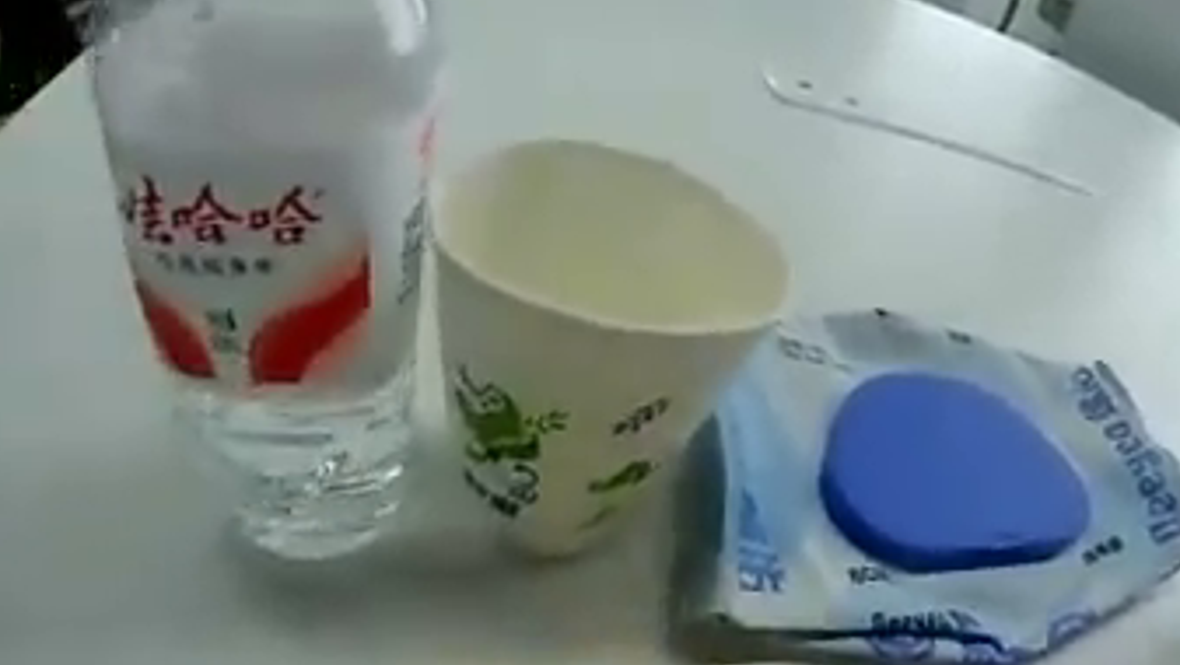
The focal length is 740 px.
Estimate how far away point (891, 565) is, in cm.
19.7
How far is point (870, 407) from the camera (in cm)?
22.8
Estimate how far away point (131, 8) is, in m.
0.074
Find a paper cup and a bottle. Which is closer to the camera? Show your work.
Paper cup: at (611, 288), depth ≈ 16.6 cm
Bottle: at (267, 68), depth ≈ 8.2 cm
Compare the depths: 8.2 < 16.6
Answer: bottle
